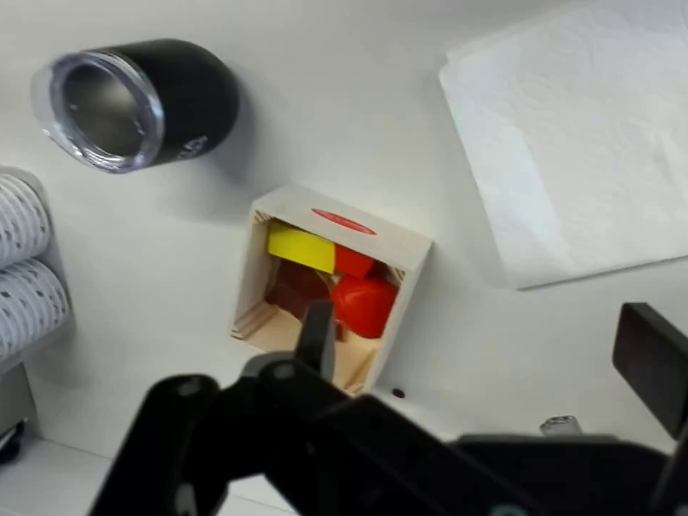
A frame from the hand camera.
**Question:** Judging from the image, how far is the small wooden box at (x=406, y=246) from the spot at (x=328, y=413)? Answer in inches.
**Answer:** Estimated: 12.3 in.

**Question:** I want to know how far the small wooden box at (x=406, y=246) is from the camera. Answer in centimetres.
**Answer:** 40.0 cm from the camera.

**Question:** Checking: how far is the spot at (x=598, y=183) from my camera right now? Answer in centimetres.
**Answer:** Approximately 35.6 cm.

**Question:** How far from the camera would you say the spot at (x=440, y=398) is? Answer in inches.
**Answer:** Estimated at 19.0 in.

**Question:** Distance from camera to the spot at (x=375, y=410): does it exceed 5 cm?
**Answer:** yes

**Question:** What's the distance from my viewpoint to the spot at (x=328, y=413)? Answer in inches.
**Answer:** Estimated at 3.7 in.

